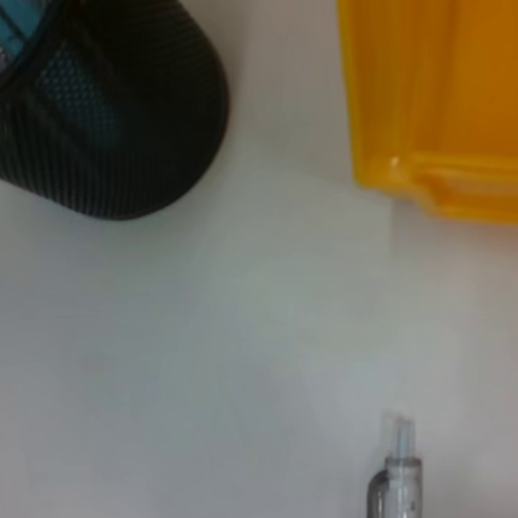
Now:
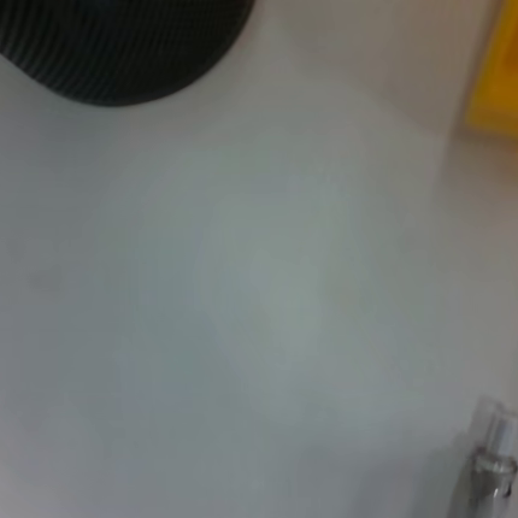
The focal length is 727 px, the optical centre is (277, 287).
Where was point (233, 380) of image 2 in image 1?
[243, 422]
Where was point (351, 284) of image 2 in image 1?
[328, 333]
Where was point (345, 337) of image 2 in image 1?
[328, 377]
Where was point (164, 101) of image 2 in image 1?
[169, 207]
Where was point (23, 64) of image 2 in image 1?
[57, 197]
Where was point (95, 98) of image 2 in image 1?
[115, 213]
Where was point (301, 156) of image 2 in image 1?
[277, 234]
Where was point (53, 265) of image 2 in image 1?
[98, 346]
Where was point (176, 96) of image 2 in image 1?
[177, 202]
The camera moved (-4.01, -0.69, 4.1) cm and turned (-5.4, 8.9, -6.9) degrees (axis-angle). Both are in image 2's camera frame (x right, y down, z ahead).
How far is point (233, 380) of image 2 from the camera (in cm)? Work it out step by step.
In image 1: (243, 422)
Lens distortion: small
Without the rotation = (243, 422) rotated by (5.4, -8.9, 6.9) degrees = (117, 342)
Shift in x = 117 - 233 = -116 px
Pixels from centre = 117 - 277 = -160 px
Depth = (focal length * move right - pixels from centre * move ahead) / shift = (727 * (-4.01) - (-160) * 4.1) / (-116) = (-2915.27 - (-656)) / (-116) = -2259.27 / (-116) = 19.5 cm
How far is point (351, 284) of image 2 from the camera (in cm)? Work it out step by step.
In image 1: (328, 333)
Lens distortion: small
Without the rotation = (328, 333) rotated by (5.4, -8.9, 6.9) degrees = (213, 263)
Shift in x = 213 - 351 = -138 px
Pixels from centre = 213 - 277 = -64 px
Depth = (focal length * move right - pixels from centre * move ahead) / shift = (727 * (-4.01) - (-64) * 4.1) / (-138) = (-2915.27 - (-262.4)) / (-138) = -2652.87 / (-138) = 19.2 cm
